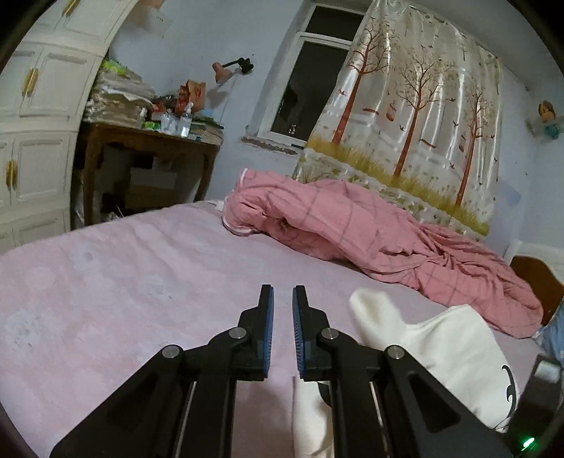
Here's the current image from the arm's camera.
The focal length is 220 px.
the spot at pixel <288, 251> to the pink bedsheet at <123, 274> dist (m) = 0.419
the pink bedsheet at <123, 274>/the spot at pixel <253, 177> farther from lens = spot at pixel <253, 177>
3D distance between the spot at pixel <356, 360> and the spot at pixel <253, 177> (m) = 0.623
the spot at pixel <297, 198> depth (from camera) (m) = 0.572
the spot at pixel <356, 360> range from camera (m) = 0.064
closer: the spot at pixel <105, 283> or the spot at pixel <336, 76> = spot at pixel <105, 283>
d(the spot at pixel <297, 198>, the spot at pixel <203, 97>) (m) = 1.237
